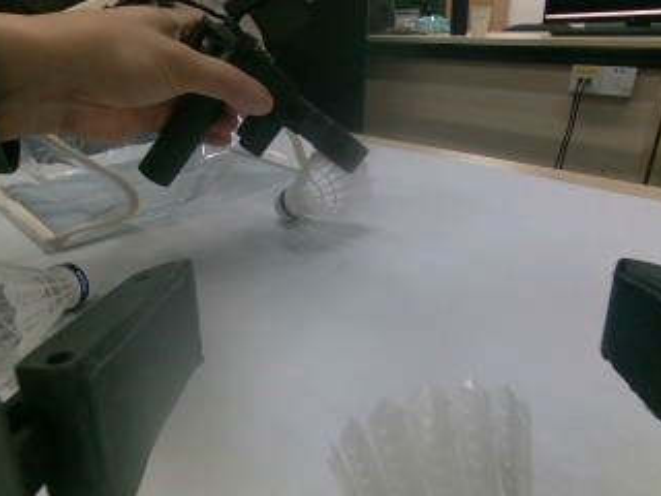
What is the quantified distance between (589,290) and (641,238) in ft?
0.314

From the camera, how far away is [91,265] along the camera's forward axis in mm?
320

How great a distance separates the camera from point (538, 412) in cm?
17.8

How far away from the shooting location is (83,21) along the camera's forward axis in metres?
0.221

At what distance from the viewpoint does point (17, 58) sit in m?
0.211

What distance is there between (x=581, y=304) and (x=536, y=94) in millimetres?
1480

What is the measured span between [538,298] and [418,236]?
0.103 m

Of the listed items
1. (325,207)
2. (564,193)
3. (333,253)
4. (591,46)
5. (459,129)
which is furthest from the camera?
(459,129)

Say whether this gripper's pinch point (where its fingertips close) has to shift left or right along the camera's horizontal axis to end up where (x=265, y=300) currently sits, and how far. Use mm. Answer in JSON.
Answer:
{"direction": "left", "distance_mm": 54}

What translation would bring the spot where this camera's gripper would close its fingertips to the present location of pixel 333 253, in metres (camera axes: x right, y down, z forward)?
(-0.014, -0.003, 0.204)

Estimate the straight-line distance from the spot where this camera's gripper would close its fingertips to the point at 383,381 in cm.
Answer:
10.4

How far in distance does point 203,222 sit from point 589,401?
301mm

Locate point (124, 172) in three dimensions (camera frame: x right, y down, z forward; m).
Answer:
(-0.216, -0.080, 0.487)

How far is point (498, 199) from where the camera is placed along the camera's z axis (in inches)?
15.21

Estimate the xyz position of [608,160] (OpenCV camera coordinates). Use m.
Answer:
(0.910, -0.288, 1.404)

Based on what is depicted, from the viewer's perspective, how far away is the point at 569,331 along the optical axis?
223 millimetres

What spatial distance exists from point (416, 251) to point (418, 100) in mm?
1668

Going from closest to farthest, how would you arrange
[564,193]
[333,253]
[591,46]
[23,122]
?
[23,122], [333,253], [564,193], [591,46]

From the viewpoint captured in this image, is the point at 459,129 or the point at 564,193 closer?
the point at 564,193

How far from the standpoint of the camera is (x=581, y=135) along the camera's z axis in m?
1.437

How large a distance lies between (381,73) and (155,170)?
1.805 m

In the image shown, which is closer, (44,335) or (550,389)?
(550,389)

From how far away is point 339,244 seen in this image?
32.5 centimetres

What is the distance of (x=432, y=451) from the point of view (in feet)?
0.542

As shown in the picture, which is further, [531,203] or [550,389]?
[531,203]

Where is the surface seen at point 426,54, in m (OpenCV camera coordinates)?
(0.378, -0.759, 1.735)

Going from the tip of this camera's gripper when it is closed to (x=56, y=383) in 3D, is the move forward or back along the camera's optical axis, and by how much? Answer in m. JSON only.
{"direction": "back", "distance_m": 0.058}
